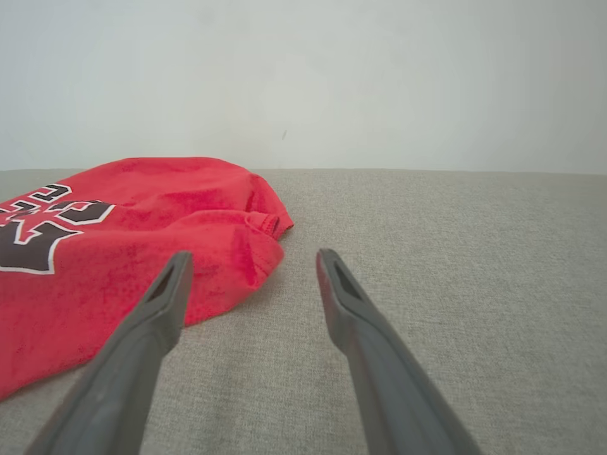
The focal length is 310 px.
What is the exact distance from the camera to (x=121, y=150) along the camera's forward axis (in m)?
0.589

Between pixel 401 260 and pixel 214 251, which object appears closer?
pixel 214 251

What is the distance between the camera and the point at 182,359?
0.527 ft

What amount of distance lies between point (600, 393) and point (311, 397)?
0.459 feet

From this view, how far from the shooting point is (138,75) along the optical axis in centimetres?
52.0

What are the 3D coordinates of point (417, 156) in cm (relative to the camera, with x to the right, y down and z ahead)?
(18.7, -11.6, 54.2)

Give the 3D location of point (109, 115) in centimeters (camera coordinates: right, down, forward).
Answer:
(-36.6, -21.5, 55.7)

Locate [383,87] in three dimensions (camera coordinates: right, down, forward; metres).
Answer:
(0.120, -0.212, 0.499)

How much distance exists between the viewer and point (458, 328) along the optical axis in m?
0.180

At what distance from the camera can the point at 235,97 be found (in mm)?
524

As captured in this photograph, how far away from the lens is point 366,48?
0.476m

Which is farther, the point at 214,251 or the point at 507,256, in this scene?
the point at 507,256

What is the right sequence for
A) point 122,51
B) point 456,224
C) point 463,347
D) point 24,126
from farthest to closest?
point 24,126 → point 122,51 → point 456,224 → point 463,347

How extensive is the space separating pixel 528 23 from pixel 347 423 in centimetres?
54.8

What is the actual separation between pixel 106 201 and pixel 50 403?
16.1cm

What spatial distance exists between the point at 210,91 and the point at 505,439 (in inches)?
22.18

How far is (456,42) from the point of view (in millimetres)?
463

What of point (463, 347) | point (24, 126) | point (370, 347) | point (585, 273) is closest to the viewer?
point (370, 347)

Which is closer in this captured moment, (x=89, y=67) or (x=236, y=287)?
(x=236, y=287)

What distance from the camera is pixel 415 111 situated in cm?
51.0

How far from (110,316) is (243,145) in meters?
0.446

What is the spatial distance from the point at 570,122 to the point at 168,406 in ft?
2.065

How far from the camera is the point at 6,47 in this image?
0.512 metres
